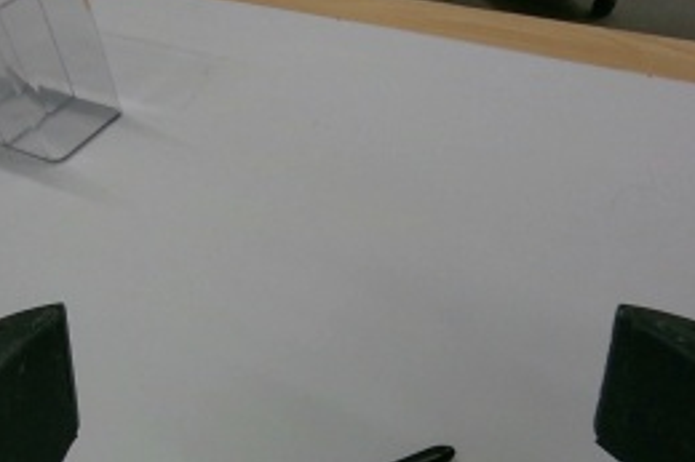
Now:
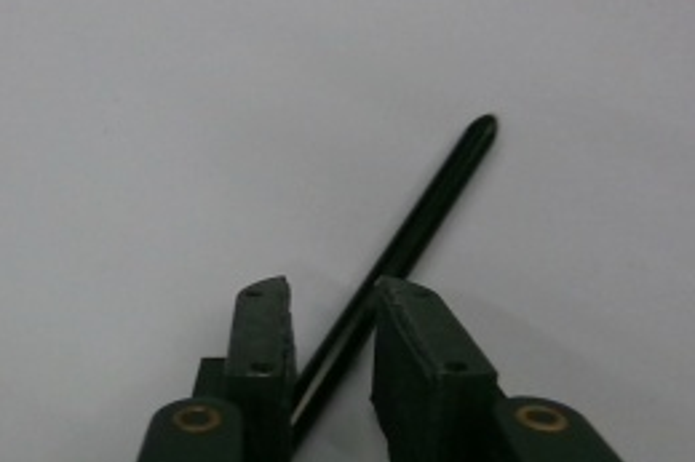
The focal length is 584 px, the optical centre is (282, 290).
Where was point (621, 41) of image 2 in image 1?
[463, 301]
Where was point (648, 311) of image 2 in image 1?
out of view
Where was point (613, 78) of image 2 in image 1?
[458, 327]
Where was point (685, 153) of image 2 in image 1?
[506, 373]
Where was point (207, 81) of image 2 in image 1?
[202, 352]
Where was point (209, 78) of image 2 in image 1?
[203, 350]
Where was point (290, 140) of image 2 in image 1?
[253, 386]
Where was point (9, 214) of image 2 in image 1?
[80, 449]
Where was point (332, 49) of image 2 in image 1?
[280, 324]
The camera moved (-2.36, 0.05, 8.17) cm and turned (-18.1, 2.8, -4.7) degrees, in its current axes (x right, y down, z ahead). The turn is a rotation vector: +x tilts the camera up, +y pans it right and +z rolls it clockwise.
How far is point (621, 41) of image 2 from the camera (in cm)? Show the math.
Same point in image 1: (463, 301)
Lens distortion: small
With the camera's turn undone = (463, 301) rotated by (18.1, -2.8, 4.7) degrees = (445, 127)
Parallax in x = 445 - 621 = -176 px
Pixels from centre = 445 - 282 = 163 px
Depth = (focal length * move right - pixels from centre * move ahead) / parallax = (584 * (-2.36) - 163 * 8.17) / (-176) = (-1378.24 - 1331.71) / (-176) = -2709.95 / (-176) = 15.4 cm
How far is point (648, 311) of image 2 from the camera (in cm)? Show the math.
Same point in image 1: out of view, so can't triangulate
Depth ~ 12.2 cm
